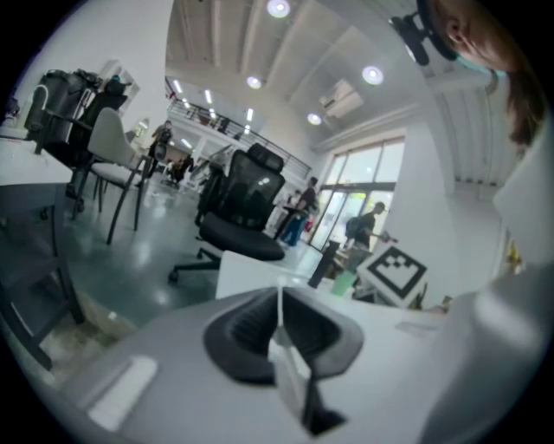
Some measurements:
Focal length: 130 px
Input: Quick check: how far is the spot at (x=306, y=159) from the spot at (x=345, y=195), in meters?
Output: ~2.838 meters.
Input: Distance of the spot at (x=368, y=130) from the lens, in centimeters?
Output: ~328.6 centimeters.
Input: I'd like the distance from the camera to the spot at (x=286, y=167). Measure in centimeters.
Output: ~566.0 centimeters.
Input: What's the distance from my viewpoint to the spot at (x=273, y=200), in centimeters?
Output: ~112.2 centimeters.
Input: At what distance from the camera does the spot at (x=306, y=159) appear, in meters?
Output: ~5.801 meters.
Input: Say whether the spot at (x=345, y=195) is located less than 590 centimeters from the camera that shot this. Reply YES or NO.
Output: YES.
